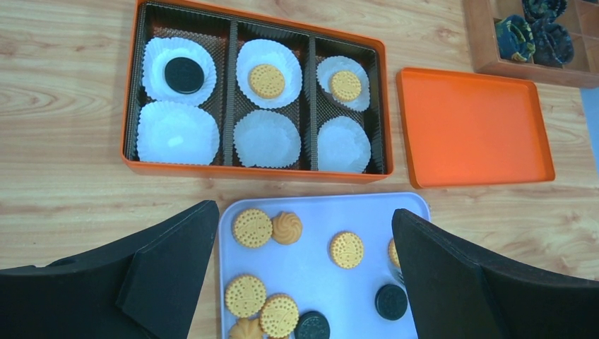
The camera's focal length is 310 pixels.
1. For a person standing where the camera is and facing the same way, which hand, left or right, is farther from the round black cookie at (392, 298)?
left
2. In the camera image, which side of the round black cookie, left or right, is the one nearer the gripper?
left
